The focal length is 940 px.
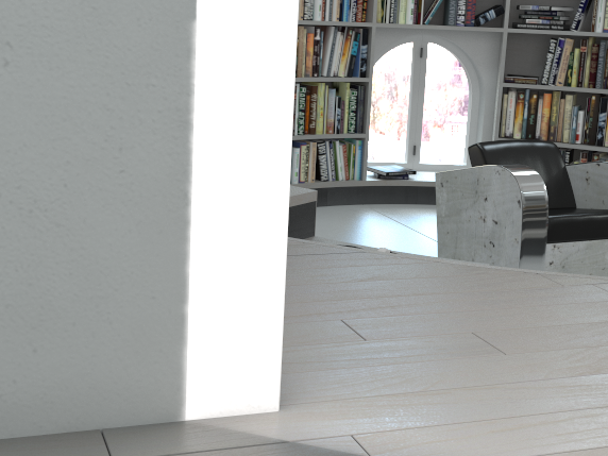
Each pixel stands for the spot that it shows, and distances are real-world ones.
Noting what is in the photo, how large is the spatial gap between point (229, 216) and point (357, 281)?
0.93 metres

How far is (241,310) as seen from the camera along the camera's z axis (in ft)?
4.95

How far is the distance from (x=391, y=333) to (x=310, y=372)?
296mm

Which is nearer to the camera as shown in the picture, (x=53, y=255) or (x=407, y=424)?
(x=53, y=255)

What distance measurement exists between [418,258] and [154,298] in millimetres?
1265

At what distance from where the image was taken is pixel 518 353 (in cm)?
191

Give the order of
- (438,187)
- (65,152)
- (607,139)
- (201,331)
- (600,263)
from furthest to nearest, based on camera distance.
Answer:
(607,139) > (438,187) > (600,263) > (201,331) > (65,152)

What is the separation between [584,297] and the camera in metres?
2.32

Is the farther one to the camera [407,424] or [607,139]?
[607,139]

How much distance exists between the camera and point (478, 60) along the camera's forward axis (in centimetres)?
698

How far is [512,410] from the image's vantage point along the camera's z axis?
1.63 meters

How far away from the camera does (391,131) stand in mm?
33493

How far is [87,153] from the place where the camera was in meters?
1.36

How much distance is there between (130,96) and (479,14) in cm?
572

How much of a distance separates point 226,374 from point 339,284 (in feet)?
2.70

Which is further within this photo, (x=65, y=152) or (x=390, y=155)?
(x=390, y=155)

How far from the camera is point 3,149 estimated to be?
51.9 inches

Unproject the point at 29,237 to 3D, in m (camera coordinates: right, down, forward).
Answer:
(-0.40, 0.01, 1.36)

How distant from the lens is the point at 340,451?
145cm

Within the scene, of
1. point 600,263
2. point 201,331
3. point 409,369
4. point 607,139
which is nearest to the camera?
point 201,331

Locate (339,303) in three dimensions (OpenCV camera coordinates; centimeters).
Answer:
(8, 17, 216)

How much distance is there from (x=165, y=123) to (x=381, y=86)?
3218 centimetres

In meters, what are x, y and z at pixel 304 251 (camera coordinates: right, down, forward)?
(0.00, 0.06, 2.61)
